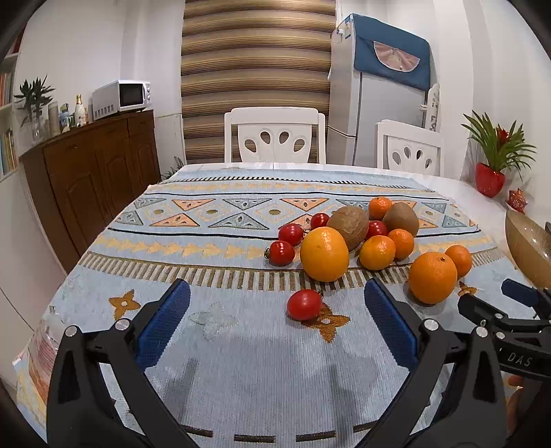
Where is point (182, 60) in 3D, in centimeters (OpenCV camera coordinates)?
(-80.7, -138.9, 132.5)

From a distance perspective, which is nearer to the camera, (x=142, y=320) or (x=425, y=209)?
(x=142, y=320)

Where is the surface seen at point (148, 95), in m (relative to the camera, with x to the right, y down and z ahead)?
(-1.059, -1.047, 1.310)

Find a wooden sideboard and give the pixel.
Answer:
[93, 172]

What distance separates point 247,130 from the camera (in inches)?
27.77

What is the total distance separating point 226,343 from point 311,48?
198.7cm

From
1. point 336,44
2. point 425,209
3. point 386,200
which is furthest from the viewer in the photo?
point 336,44

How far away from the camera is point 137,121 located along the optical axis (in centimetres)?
121.7

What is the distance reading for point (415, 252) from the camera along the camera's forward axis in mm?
249

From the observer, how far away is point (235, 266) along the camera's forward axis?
0.227 meters

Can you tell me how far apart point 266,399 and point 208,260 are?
0.538 ft

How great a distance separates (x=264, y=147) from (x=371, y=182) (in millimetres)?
406

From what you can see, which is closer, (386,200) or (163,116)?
(386,200)

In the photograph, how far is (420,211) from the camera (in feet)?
1.123

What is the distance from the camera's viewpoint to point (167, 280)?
0.201 meters

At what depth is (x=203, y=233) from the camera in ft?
0.912

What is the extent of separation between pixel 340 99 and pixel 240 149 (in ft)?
2.979

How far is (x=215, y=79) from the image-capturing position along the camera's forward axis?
1.455 meters
